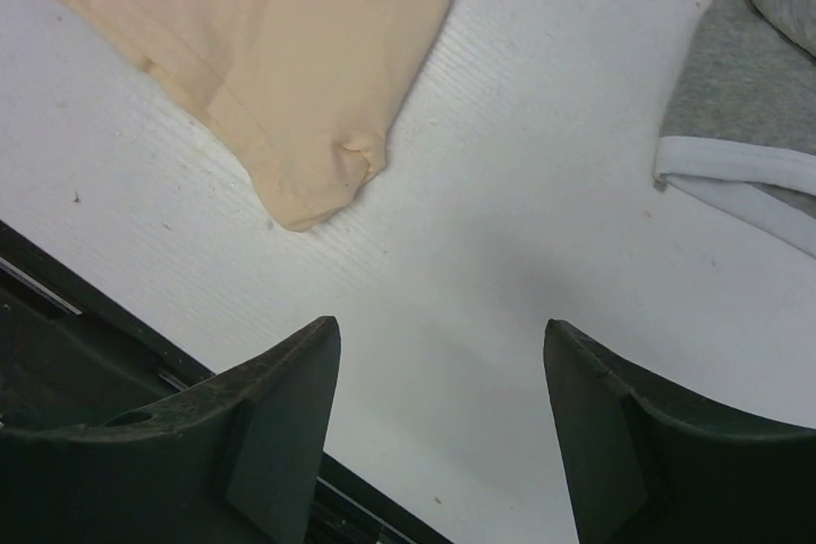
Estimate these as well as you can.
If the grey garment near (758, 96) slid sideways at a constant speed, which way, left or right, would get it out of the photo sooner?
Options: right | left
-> right
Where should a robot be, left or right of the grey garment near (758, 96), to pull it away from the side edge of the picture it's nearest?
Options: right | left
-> left
